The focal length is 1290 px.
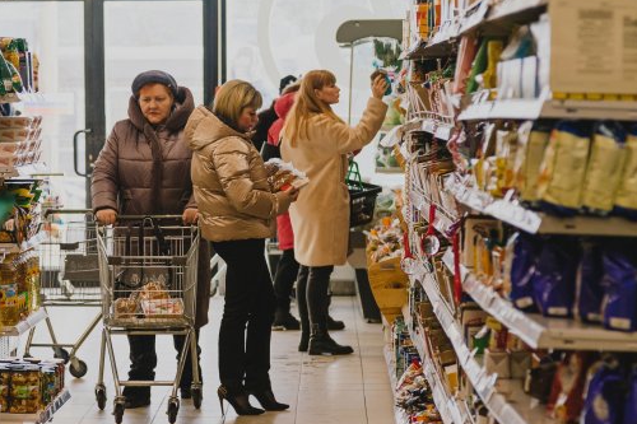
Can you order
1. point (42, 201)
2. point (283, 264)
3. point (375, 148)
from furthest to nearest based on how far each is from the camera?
point (375, 148), point (283, 264), point (42, 201)

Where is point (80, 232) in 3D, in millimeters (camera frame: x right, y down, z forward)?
(-2214, 191, 11900)

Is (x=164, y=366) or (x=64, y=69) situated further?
(x=64, y=69)

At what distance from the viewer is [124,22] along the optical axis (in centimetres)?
1269

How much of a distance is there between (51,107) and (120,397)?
274 inches

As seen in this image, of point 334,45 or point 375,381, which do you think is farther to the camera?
point 334,45

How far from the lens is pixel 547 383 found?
376 cm

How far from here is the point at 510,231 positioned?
166 inches

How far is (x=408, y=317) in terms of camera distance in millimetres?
7117

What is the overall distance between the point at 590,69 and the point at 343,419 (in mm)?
3813

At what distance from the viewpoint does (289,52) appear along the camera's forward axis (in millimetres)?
12461

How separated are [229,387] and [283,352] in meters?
1.86

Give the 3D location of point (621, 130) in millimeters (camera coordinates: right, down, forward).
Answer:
(739, -200, 3180)

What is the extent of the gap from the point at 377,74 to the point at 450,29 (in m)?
2.94

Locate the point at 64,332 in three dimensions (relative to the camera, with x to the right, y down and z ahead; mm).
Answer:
(-1871, 892, 9413)

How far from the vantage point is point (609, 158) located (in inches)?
123

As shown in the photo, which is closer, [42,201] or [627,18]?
[627,18]

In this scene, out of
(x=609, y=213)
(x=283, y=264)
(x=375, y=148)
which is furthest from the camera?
(x=375, y=148)

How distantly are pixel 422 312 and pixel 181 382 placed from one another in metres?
1.60

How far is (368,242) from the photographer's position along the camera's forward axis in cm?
859

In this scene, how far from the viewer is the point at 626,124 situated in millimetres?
3227

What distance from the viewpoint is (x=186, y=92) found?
696 centimetres

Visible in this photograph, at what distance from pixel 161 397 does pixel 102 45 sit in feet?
20.7
